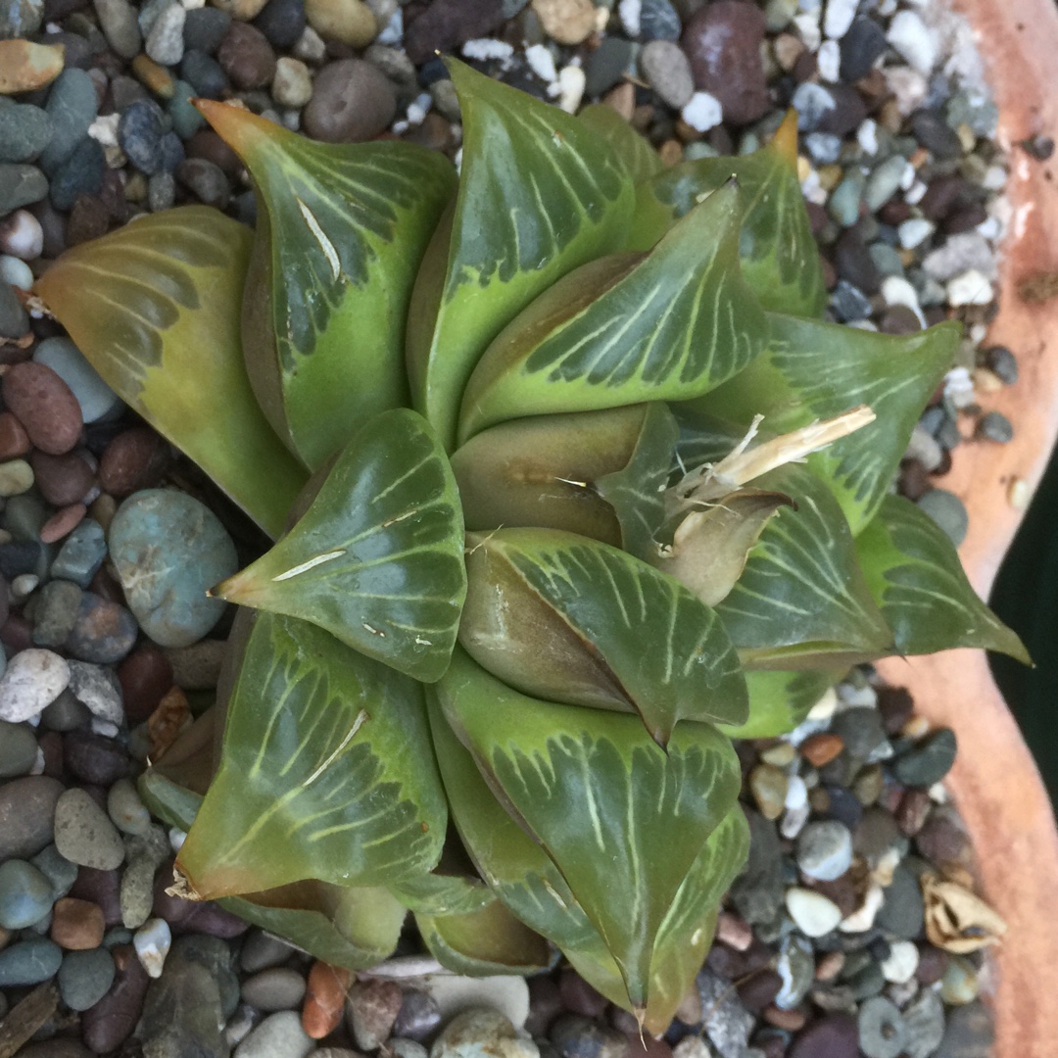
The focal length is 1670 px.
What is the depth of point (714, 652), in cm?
11.8
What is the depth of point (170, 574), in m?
0.135
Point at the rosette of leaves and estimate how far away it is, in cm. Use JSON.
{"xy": [518, 529], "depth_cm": 12.2}
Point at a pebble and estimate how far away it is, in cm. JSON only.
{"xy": [349, 103], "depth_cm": 14.8}
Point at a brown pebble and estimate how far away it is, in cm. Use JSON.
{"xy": [144, 682], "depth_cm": 13.7}
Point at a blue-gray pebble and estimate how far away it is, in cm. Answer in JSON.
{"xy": [170, 563], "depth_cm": 13.5}
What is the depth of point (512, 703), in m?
0.122
